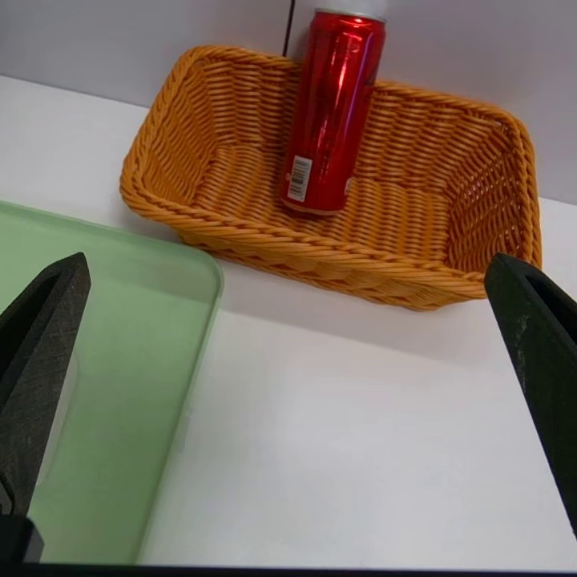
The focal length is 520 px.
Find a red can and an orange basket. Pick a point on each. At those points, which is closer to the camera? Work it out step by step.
Red can: at (349, 33), depth ≈ 37.0 cm
Orange basket: at (441, 211), depth ≈ 47.0 cm
Compare the depths: 37.0 < 47.0
Closer: red can
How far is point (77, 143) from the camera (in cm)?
50.0
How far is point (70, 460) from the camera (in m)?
0.341
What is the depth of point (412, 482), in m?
0.352
